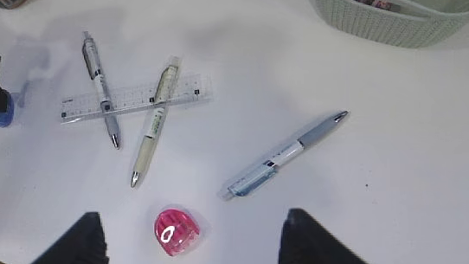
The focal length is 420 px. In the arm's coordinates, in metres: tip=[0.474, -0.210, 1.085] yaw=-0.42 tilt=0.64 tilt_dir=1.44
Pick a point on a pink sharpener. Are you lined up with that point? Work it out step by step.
Pink sharpener: at (176, 229)
Going straight down, the gripper lands at: (248, 214)
Gap right in the image ~ -0.068 m
Gap up in the image ~ -0.013 m
Image right, in the arm's axes = (cos(yaw), sin(yaw)) = (cos(-0.42), sin(-0.42)) = (0.913, -0.408)
Image up, in the arm's axes = (-sin(yaw), cos(yaw)) = (0.408, 0.913)
Move = gap right * image right + gap up * image up = -0.068 * (0.913, -0.408) + (-0.013) * (0.408, 0.913) = (-0.067, 0.016) m
New position = tip + move = (0.474, -0.210) + (-0.067, 0.016) = (0.407, -0.194) m
Length of the move = sqrt((-0.067)**2 + 0.016**2) = 0.069 m
Lined up (within 0.02 m)? 0.069 >= 0.02, so no
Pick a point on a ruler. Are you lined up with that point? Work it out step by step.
Ruler: at (190, 91)
Going straight down, the gripper lands at: (248, 214)
Gap right in the image ~ -0.057 m
Gap up in the image ~ 0.131 m
Image right, in the arm's axes = (cos(yaw), sin(yaw)) = (cos(-0.42), sin(-0.42)) = (0.913, -0.408)
Image up, in the arm's axes = (-sin(yaw), cos(yaw)) = (0.408, 0.913)
Move = gap right * image right + gap up * image up = -0.057 * (0.913, -0.408) + 0.131 * (0.408, 0.913) = (0.001, 0.143) m
New position = tip + move = (0.474, -0.210) + (0.001, 0.143) = (0.475, -0.067) m
Length of the move = sqrt(0.001**2 + 0.143**2) = 0.143 m
Lined up (within 0.02 m)? 0.143 >= 0.02, so no
